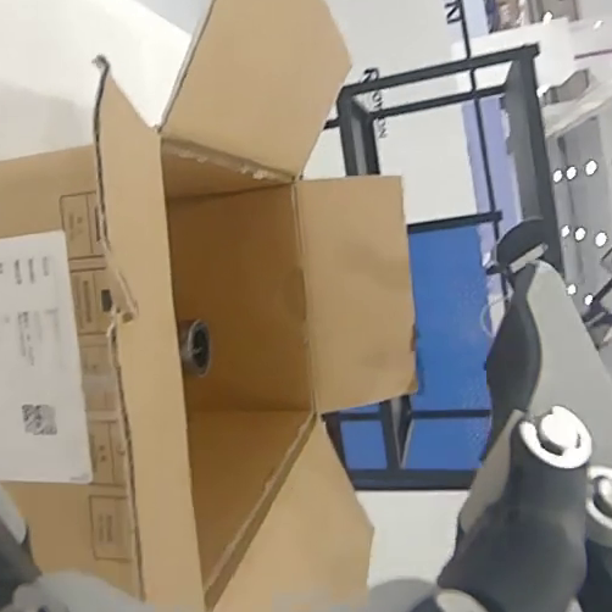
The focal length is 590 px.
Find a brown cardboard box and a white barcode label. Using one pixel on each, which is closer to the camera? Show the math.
Brown cardboard box: at (215, 500), depth ≈ 37.8 cm
White barcode label: at (9, 285), depth ≈ 30.5 cm
Comparison: 30.5 < 37.8
Closer: white barcode label
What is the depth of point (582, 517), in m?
0.07
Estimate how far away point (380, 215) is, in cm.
59.2
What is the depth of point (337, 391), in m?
0.57
